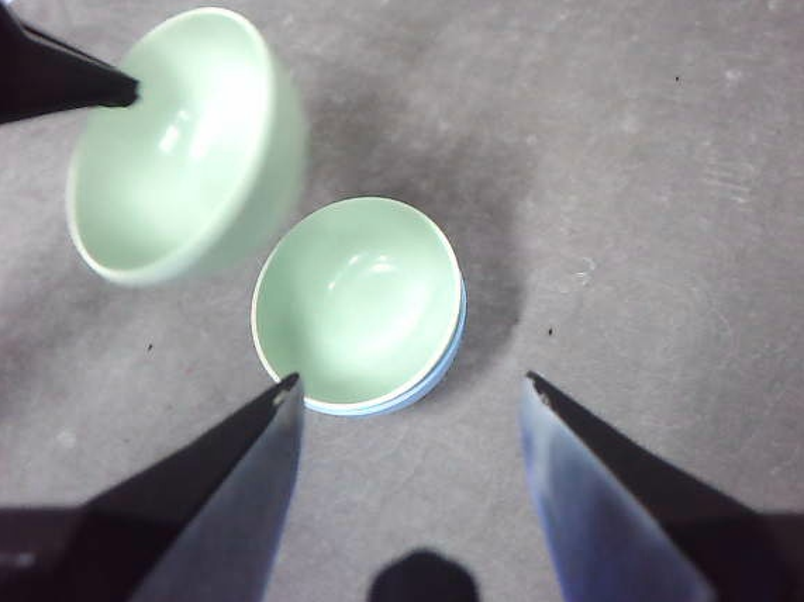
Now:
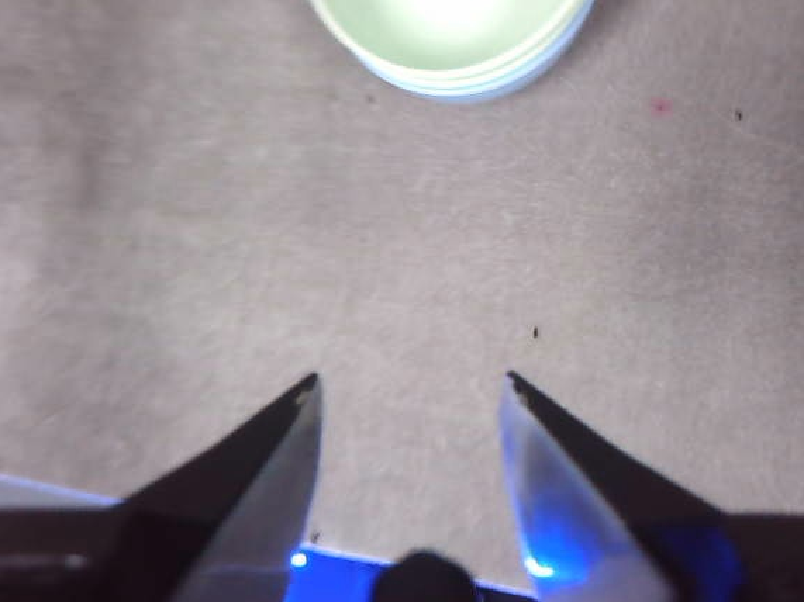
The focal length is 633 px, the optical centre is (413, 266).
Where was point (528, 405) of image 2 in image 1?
on the gripper
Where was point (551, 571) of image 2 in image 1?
on the gripper
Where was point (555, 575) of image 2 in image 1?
on the gripper
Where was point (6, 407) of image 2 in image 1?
hidden
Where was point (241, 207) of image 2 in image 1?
hidden
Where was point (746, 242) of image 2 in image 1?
out of view
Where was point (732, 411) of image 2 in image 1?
out of view
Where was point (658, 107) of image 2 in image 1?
out of view
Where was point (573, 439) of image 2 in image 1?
on the gripper
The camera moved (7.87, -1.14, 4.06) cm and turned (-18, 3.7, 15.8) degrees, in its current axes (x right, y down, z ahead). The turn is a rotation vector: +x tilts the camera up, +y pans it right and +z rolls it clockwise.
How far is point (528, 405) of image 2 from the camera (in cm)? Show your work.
Match in image 1: it moves with the camera, so can't triangulate
Depth by eye ~ 11.3 cm
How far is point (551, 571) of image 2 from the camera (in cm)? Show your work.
Match in image 1: it moves with the camera, so can't triangulate
Depth by eye ~ 10.2 cm
